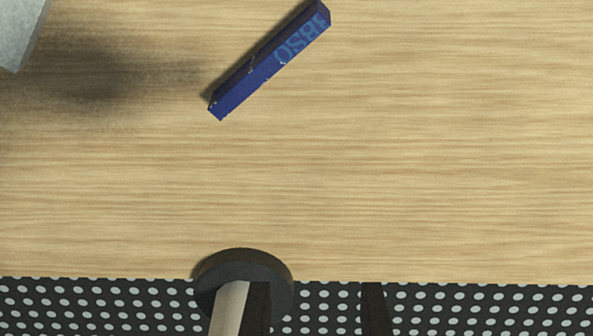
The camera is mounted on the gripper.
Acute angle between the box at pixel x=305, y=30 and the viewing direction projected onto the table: 45 degrees
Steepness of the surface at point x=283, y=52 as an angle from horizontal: 0 degrees
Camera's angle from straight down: 35 degrees
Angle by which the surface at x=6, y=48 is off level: 0 degrees
